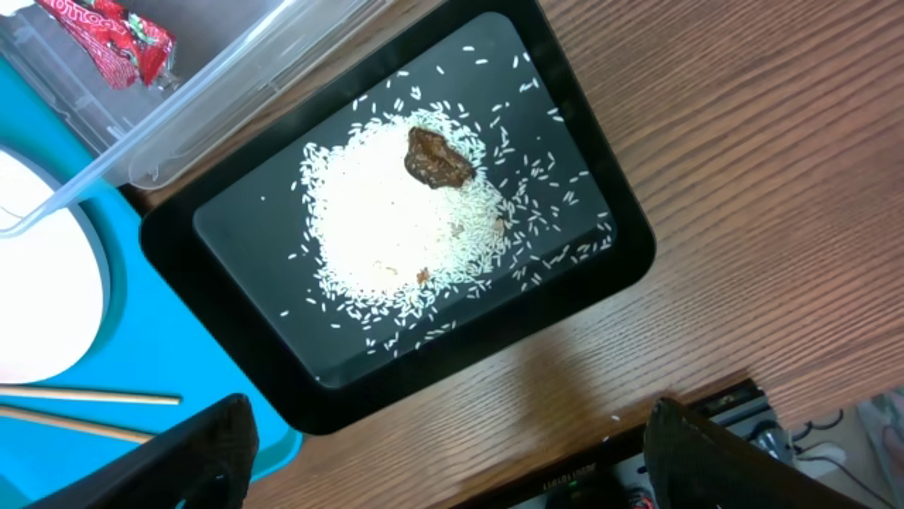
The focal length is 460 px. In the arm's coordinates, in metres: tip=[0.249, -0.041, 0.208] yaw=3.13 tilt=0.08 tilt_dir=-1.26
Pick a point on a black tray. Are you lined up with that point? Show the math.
Black tray: pixel (328, 383)
Where the gripper would land: (459, 193)
Offset right in the picture ≈ -0.098 m
Offset up in the picture ≈ -0.151 m
Picture right, in the arm's axes = (cos(yaw), sin(yaw)) = (cos(3.13), sin(3.13)) = (-1.000, 0.012)
Picture up, in the arm's axes = (-sin(yaw), cos(yaw)) = (-0.012, -1.000)
Move = offset right × picture right + offset up × picture up = -0.098 × (-1.000, 0.012) + (-0.151) × (-0.012, -1.000) = (0.100, 0.150) m
Goal = tip + move = (0.249, -0.041) + (0.100, 0.150) = (0.349, 0.109) m
Length of the move = √(0.100² + 0.150²) = 0.180 m
Lined up (within 0.02 m)? 0.180 ≥ 0.02, so no
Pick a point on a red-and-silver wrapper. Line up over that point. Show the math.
Red-and-silver wrapper: pixel (127, 43)
Where the gripper would land: (459, 193)
Offset right in the picture ≈ -0.168 m
Offset up in the picture ≈ 0.085 m
Picture right, in the arm's axes = (cos(yaw), sin(yaw)) = (cos(3.13), sin(3.13)) = (-1.000, 0.012)
Picture up, in the arm's axes = (-sin(yaw), cos(yaw)) = (-0.012, -1.000)
Move = offset right × picture right + offset up × picture up = -0.168 × (-1.000, 0.012) + 0.085 × (-0.012, -1.000) = (0.167, -0.087) m
Goal = tip + move = (0.249, -0.041) + (0.167, -0.087) = (0.416, -0.128) m
Length of the move = √(0.167² + (-0.087)²) = 0.188 m
Lined up before the move (within 0.02 m)? 0.188 ≥ 0.02, so no
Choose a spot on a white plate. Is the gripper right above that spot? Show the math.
White plate: pixel (51, 273)
Where the gripper would land: (459, 193)
Offset right in the picture ≈ -0.293 m
Offset up in the picture ≈ -0.063 m
Picture right, in the arm's axes = (cos(yaw), sin(yaw)) = (cos(3.13), sin(3.13)) = (-1.000, 0.012)
Picture up, in the arm's axes = (-sin(yaw), cos(yaw)) = (-0.012, -1.000)
Move = offset right × picture right + offset up × picture up = -0.293 × (-1.000, 0.012) + (-0.063) × (-0.012, -1.000) = (0.294, 0.059) m
Goal = tip + move = (0.249, -0.041) + (0.294, 0.059) = (0.543, 0.018) m
Length of the move = √(0.294² + 0.059²) = 0.300 m
Lined up (within 0.02 m)? 0.300 ≥ 0.02, so no
